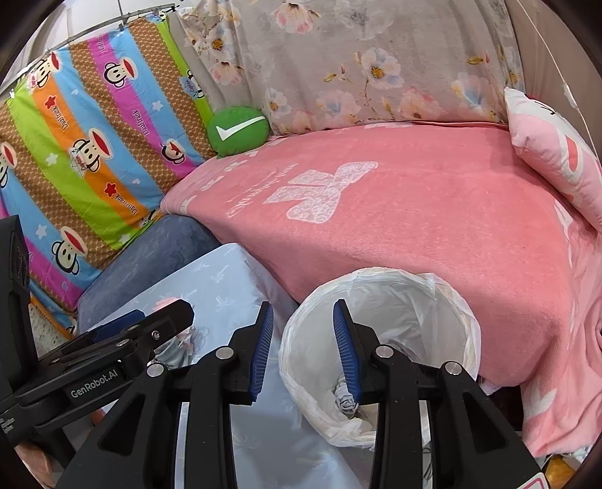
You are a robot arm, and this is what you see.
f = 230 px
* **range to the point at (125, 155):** 78.5 cm
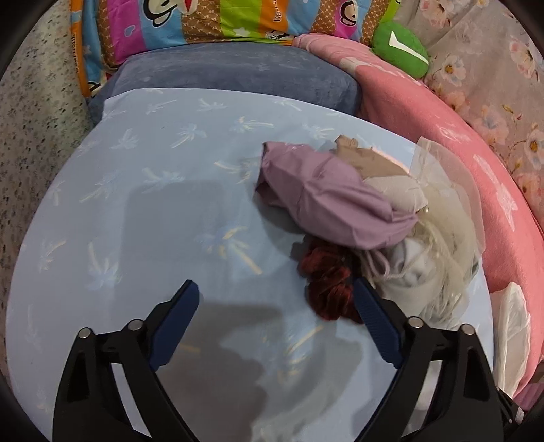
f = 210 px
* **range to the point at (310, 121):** 28.3 cm
